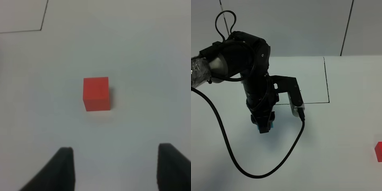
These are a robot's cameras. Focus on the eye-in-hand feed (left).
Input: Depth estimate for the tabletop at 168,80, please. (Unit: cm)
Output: 40.0 cm.
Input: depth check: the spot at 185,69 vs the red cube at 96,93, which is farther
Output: The spot at 185,69.
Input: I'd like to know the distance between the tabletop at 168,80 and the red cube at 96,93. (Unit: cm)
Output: 15.9 cm.
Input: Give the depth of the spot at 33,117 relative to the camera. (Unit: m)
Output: 0.389 m.
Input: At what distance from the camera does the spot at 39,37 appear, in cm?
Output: 50.3 cm.
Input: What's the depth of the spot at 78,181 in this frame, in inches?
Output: 12.5 in.
